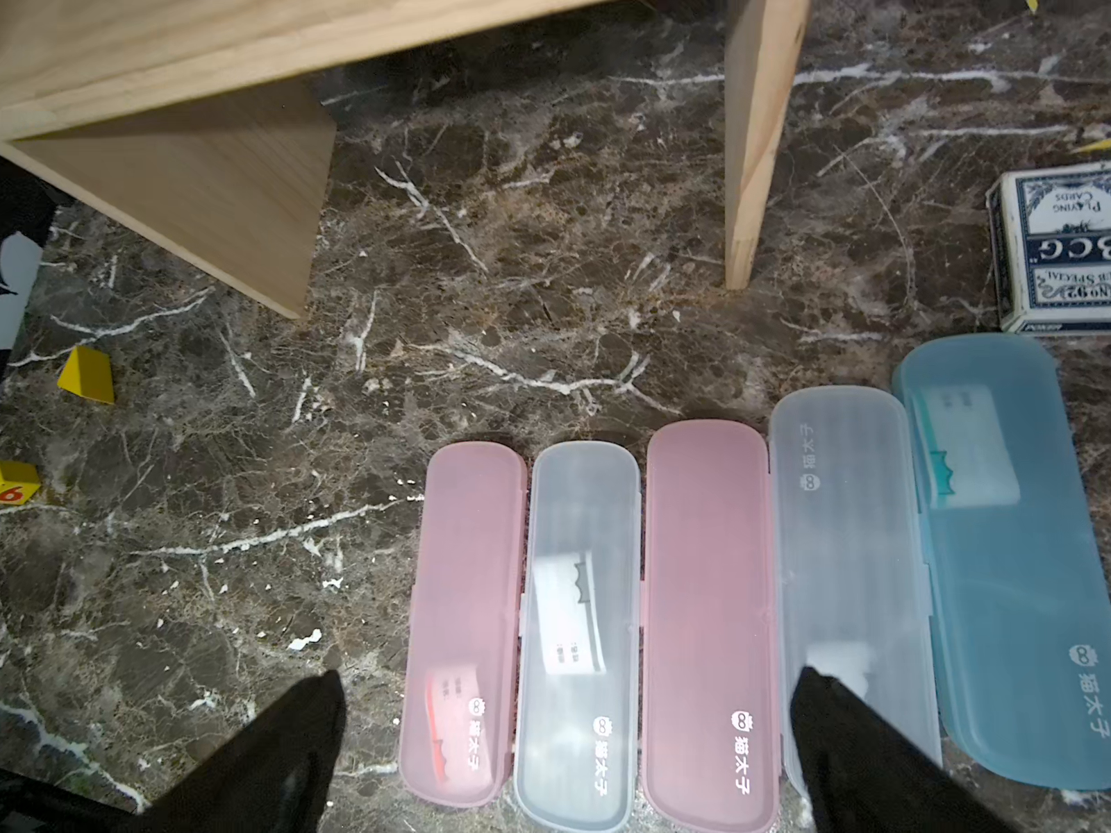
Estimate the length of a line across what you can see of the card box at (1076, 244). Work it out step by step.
True size ≈ 9.5 cm
Edge pixels: (1068, 167), (1086, 334)
Size in the image = sqrt((1086 - 1068)^2 + (334 - 167)^2) = 168 px
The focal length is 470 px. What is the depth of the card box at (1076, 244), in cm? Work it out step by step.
Distance = focal length * true size / size in the image = 470 * 9.5 / 168 = 26.6 cm
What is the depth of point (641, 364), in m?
0.342
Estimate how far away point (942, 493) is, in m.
0.262
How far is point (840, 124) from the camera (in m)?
0.339
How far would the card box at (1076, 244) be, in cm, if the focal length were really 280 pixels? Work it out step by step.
Distance = focal length * true size / size in the image = 280 * 9.5 / 168 = 15.8 cm
